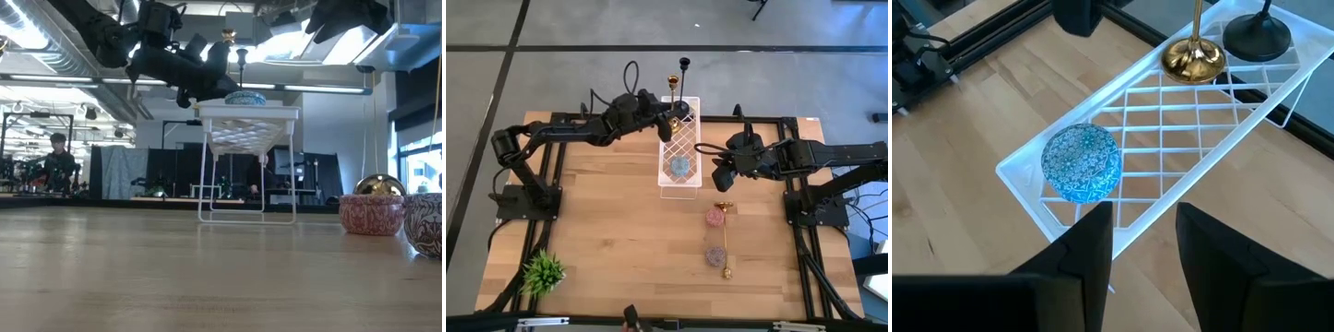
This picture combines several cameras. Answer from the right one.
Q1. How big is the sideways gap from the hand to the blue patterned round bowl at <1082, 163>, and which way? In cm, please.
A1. 4.0 cm left

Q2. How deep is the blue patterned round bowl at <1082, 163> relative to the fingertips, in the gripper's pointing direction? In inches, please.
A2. 4.7 in

